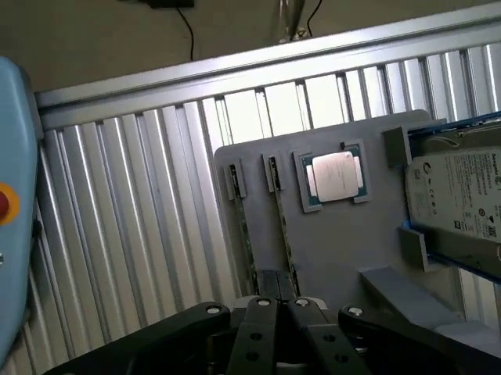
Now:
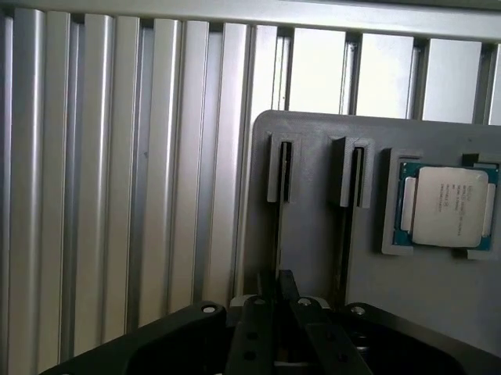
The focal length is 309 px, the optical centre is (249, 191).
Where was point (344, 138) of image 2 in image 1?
[262, 154]
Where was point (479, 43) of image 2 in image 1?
[333, 74]
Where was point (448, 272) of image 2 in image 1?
[351, 213]
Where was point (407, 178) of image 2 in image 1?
[307, 166]
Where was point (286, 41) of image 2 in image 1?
[222, 101]
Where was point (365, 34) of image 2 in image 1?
[265, 88]
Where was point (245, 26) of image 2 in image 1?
[195, 102]
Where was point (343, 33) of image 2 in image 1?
[252, 90]
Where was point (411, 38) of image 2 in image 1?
[293, 82]
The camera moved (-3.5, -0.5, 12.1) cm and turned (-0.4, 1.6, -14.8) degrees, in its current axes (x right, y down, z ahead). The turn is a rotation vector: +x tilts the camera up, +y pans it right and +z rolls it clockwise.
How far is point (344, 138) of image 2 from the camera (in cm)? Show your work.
Same point in image 1: (262, 154)
Lens distortion: small
Without the rotation = (262, 154) rotated by (0.4, -1.6, 14.8) degrees = (263, 155)
Shift in x = 263 - 344 = -81 px
Pixels from centre = 263 - 249 = 14 px
Depth = (focal length * move right - pixels from centre * move ahead) / shift = (309 * (-3.5) - 14 * 12.1) / (-81) = (-1081.5 - 169.4) / (-81) = -1250.9 / (-81) = 15.4 cm
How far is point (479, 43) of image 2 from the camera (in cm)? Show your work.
Same point in image 1: (333, 74)
Lens distortion: small
Without the rotation = (333, 74) rotated by (0.4, -1.6, 14.8) degrees = (351, 97)
Shift in x = 351 - 479 = -128 px
Pixels from centre = 351 - 249 = 102 px
Depth = (focal length * move right - pixels from centre * move ahead) / shift = (309 * (-3.5) - 102 * 12.1) / (-128) = (-1081.5 - 1234.2) / (-128) = -2315.7 / (-128) = 18.1 cm
